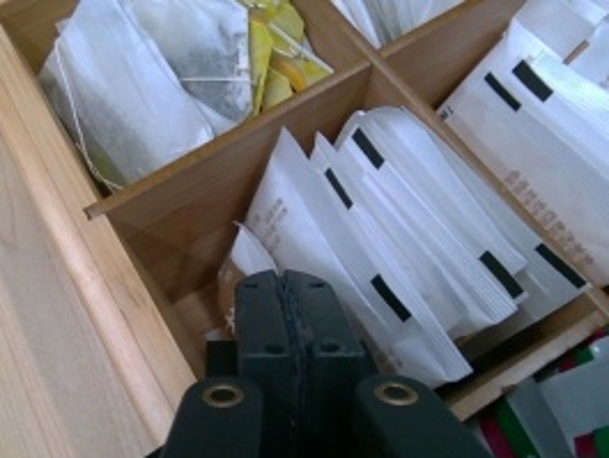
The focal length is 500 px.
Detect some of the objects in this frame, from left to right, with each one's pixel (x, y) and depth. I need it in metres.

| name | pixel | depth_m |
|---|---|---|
| white paper packet | [109, 84] | 0.121 |
| white tea bag | [205, 42] | 0.124 |
| white paper packet | [293, 215] | 0.115 |

